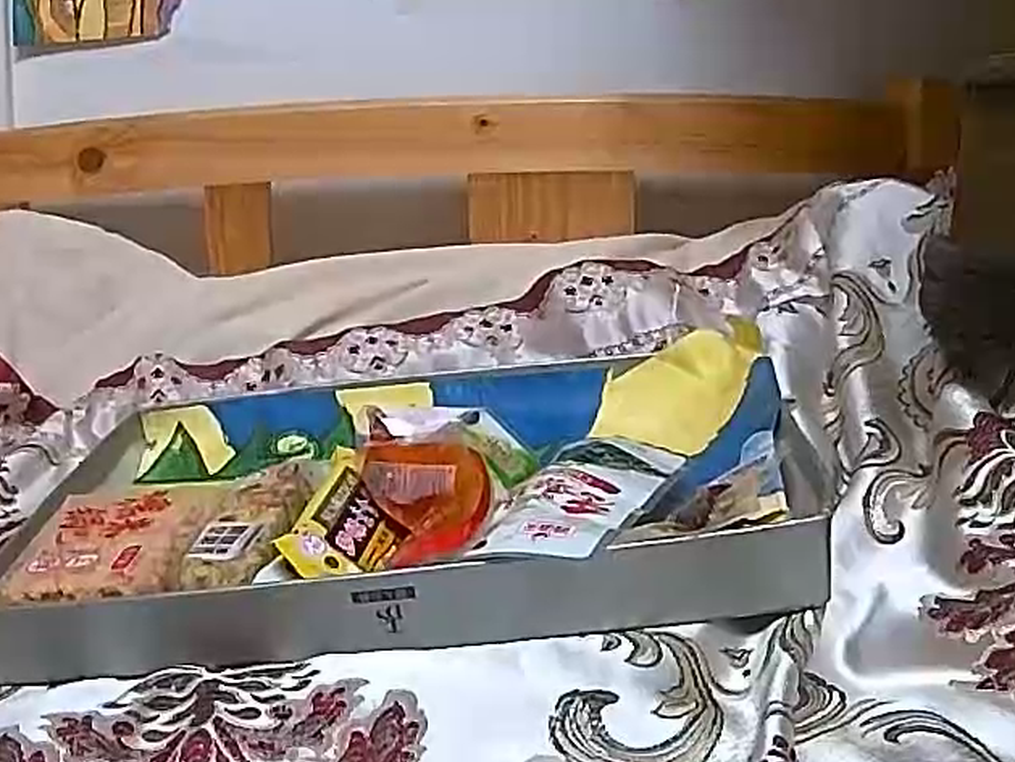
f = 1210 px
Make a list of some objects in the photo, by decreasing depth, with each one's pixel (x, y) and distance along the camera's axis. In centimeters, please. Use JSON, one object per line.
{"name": "yellow cloth", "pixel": [681, 397], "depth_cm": 63.6}
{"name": "snack packet", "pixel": [244, 527], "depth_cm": 50.1}
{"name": "snack packet", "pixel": [591, 489], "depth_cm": 49.0}
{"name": "snack packet", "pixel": [341, 530], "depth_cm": 48.4}
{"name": "snack packet", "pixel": [751, 494], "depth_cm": 45.2}

